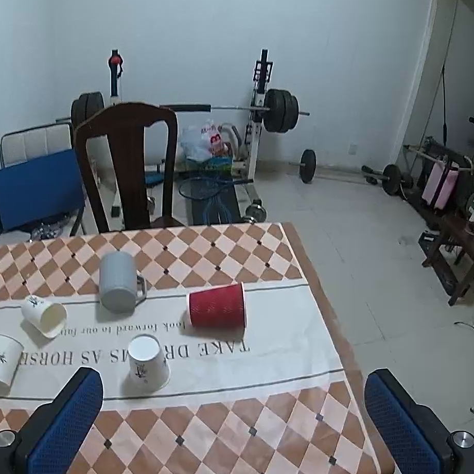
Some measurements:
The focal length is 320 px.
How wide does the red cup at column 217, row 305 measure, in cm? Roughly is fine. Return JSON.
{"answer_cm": 10}
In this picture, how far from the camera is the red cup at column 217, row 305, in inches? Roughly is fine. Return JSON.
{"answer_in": 22}
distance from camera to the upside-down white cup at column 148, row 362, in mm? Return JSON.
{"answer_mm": 452}
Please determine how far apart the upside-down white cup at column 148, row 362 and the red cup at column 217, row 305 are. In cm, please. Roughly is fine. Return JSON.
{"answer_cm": 17}
